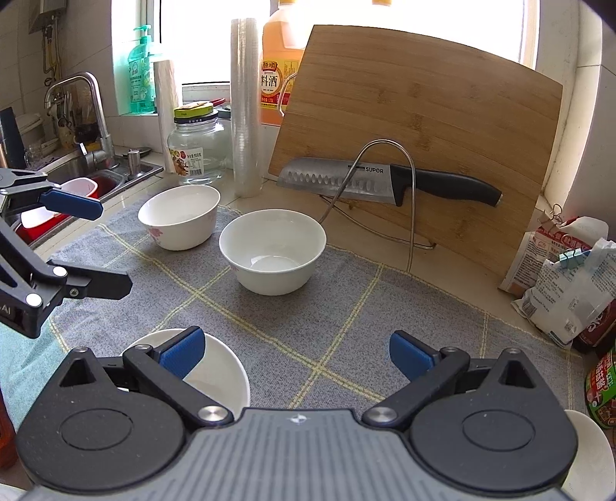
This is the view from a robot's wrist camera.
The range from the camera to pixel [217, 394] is 22 cm.
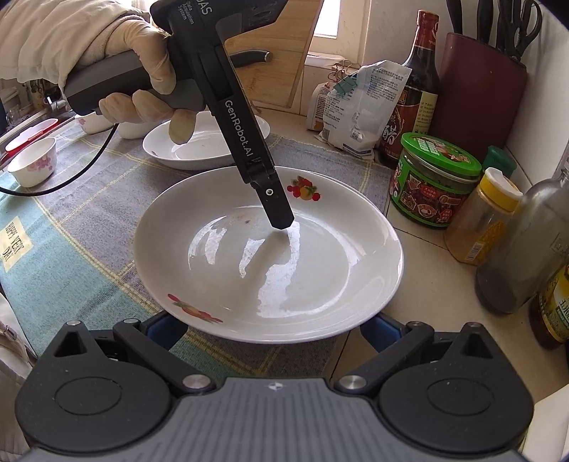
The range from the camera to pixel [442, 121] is 28 cm.
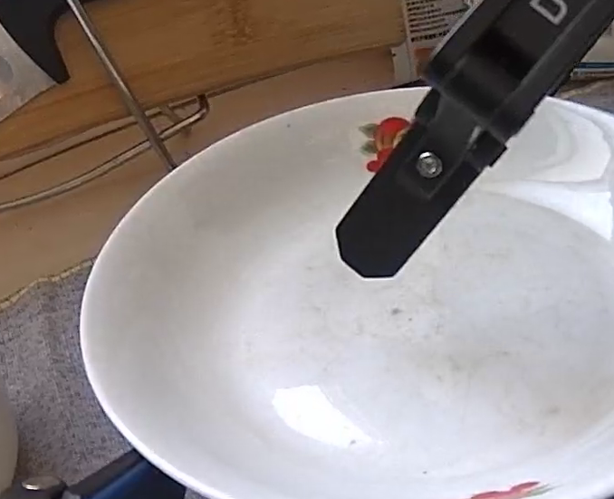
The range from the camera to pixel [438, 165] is 14 cm.
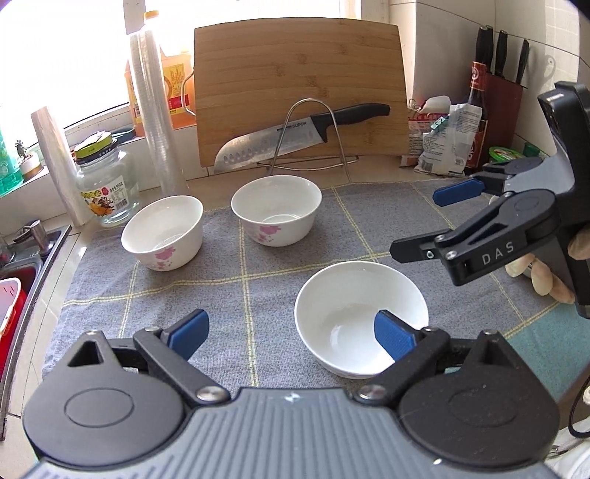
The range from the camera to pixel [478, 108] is 39 cm.
